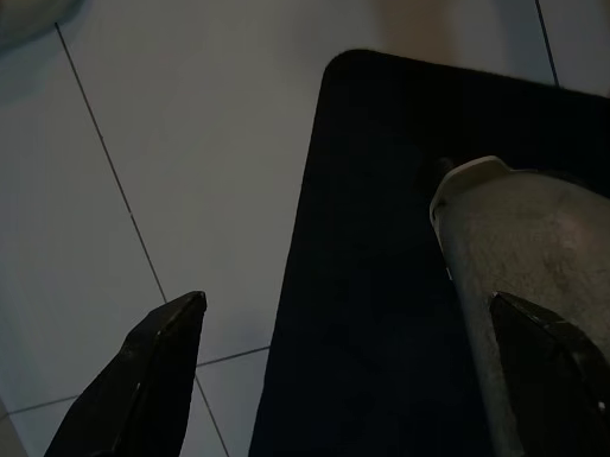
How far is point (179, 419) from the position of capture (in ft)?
0.288

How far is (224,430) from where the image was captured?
2.059 ft

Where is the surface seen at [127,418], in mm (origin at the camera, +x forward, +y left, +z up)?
(69, 26, -28)

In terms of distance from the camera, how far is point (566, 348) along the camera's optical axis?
0.079m

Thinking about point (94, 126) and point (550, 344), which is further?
point (94, 126)

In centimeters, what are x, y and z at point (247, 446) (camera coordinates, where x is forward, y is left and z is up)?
(62.8, 7.8, -29.6)

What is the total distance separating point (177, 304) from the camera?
0.326ft

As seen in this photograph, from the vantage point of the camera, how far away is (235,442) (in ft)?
2.061

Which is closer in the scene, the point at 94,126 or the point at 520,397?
the point at 520,397

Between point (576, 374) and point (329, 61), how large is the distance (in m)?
0.544

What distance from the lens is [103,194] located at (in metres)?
0.624

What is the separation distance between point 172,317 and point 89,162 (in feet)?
1.951

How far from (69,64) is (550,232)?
2.012 ft

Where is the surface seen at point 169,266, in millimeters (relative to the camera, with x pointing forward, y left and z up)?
(624, 178, -50)

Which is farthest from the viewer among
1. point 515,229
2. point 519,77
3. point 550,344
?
point 519,77

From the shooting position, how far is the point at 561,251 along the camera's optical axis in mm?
123

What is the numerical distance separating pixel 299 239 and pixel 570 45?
380mm

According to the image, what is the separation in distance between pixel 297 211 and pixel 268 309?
0.430ft

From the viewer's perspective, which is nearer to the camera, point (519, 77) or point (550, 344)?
point (550, 344)

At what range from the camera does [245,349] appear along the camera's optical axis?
0.620m

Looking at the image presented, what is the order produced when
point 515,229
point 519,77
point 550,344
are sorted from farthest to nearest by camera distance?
point 519,77, point 515,229, point 550,344

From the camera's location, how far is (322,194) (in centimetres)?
59.3

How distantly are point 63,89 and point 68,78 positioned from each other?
0.049ft
